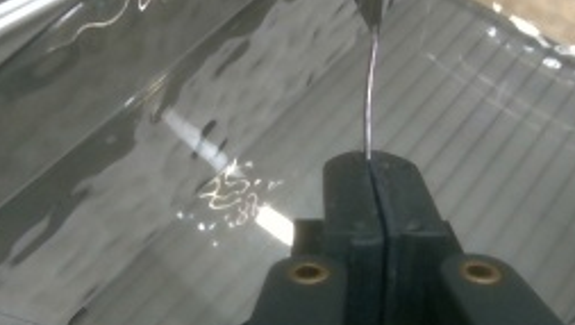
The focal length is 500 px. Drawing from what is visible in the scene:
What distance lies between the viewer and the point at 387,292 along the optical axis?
3.09 inches

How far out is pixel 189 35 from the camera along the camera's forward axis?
0.736 ft

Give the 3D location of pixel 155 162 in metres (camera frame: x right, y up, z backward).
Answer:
(-0.047, 0.000, -0.180)

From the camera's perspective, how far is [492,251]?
19.8 centimetres

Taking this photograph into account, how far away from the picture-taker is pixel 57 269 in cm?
17.3

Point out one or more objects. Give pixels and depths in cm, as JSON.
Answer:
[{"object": "smoky translucent plastic bin", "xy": [569, 217], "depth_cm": 20.1}]

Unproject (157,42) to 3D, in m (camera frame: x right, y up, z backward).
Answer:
(-0.054, 0.050, -0.210)

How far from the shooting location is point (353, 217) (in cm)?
8.4

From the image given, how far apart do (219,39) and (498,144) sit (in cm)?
13.4

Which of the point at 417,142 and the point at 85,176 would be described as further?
the point at 417,142

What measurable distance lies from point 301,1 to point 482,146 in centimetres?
10.4

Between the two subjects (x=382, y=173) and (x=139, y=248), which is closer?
(x=382, y=173)

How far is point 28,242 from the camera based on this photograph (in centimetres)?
15.4

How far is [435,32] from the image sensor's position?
251 millimetres

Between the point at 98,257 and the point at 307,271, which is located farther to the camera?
the point at 98,257

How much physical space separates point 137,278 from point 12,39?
0.153 metres

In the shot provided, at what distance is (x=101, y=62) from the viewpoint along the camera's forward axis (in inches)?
7.54

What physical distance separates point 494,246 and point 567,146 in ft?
0.204
